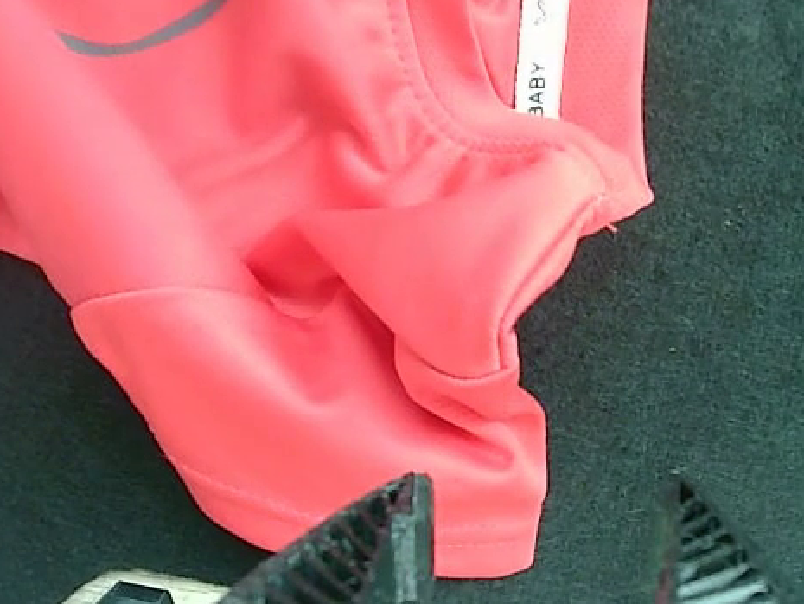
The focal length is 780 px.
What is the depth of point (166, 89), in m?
0.176
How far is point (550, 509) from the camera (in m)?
0.215
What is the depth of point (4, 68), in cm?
15.9
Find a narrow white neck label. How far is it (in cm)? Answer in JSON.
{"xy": [536, 61], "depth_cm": 18.5}
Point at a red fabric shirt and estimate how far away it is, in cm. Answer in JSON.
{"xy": [279, 186], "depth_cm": 18.3}
